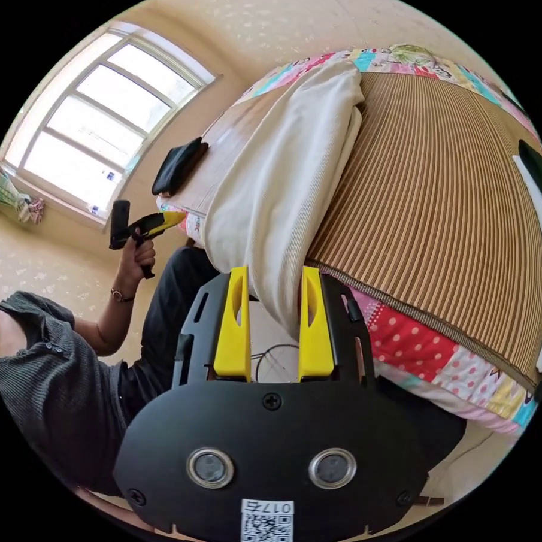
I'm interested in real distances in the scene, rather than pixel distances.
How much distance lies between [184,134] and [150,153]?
369 mm

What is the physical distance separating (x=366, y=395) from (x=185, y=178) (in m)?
0.96

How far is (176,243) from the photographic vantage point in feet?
5.46

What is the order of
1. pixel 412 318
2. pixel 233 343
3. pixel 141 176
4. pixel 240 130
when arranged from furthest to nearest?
pixel 141 176 > pixel 240 130 > pixel 412 318 > pixel 233 343

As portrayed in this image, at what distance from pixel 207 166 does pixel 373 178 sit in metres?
0.66

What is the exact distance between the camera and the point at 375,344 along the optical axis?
0.17m

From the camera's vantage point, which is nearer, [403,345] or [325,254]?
[403,345]

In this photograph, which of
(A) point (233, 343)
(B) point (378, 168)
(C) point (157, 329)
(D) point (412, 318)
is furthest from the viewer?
(C) point (157, 329)

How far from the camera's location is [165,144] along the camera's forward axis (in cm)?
109.1

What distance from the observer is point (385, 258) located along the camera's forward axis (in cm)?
17.3

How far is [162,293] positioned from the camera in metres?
0.40

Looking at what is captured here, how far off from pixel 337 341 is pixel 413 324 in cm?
15.0

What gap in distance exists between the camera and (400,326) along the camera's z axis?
0.495 ft

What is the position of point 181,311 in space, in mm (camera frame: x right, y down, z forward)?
(-227, 100, 383)

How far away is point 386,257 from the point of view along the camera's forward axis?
0.17 meters

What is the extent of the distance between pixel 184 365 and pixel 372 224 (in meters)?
0.24

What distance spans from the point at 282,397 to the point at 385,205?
0.25 m

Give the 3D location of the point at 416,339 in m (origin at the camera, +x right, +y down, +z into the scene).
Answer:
(0.164, 0.077, 0.136)

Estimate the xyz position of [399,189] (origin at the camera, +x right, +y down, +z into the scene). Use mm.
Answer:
(182, -117, 182)

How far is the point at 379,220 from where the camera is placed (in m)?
0.19

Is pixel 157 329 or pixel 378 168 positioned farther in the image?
pixel 157 329

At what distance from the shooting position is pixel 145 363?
34.3 cm

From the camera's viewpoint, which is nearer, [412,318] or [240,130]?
[412,318]
